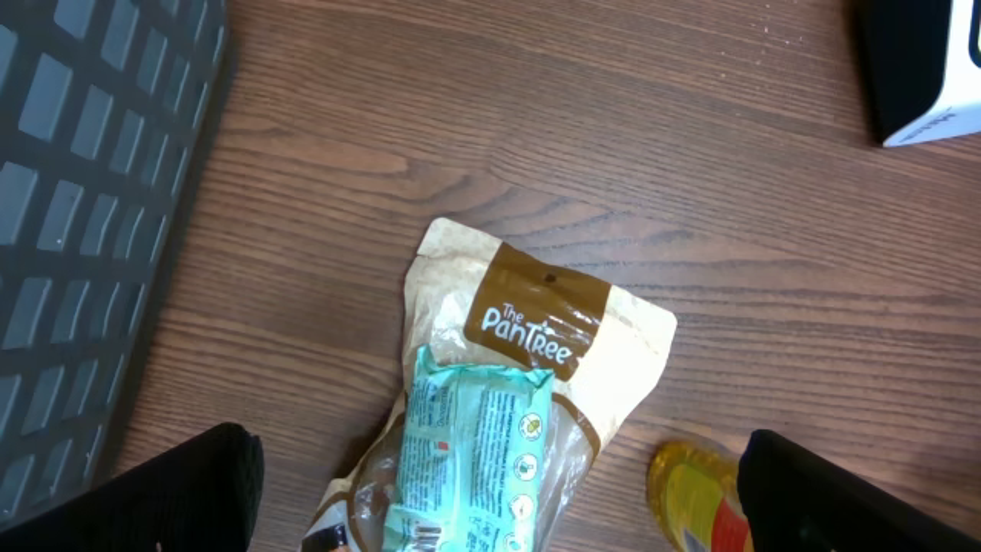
Counting sideways only, which of the teal packet at pixel (471, 466) or the yellow bottle at pixel (693, 497) sits farther from the left side of the frame?
The yellow bottle.
If I put my fingers on the left side of the teal packet at pixel (471, 466), from the camera's view, are they between the teal packet at pixel (471, 466) and the yellow bottle at pixel (693, 497)?
No.
